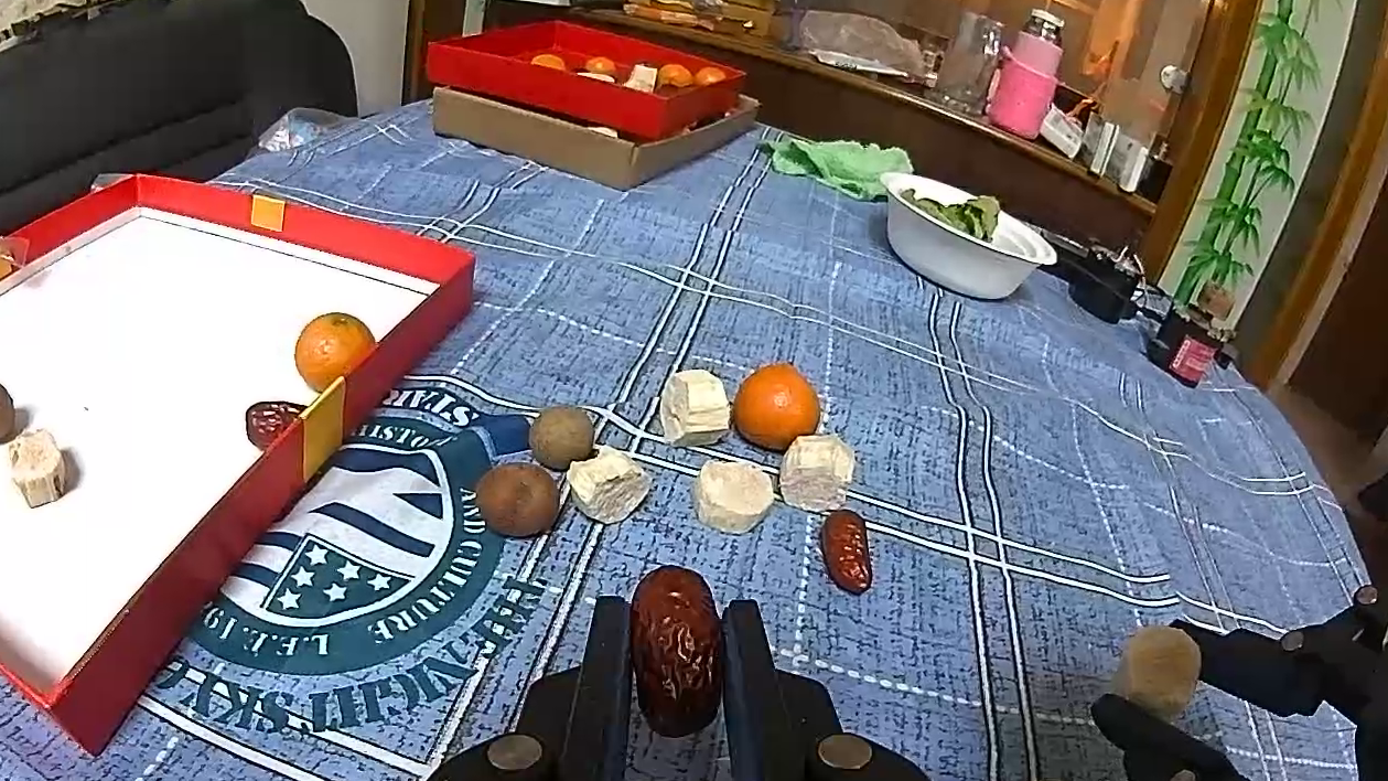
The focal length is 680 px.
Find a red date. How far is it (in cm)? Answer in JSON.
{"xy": [678, 649], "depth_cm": 11.2}
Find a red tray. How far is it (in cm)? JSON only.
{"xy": [394, 373], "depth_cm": 25.4}
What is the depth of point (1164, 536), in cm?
28.4
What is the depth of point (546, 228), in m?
0.393
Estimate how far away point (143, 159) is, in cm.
82.0
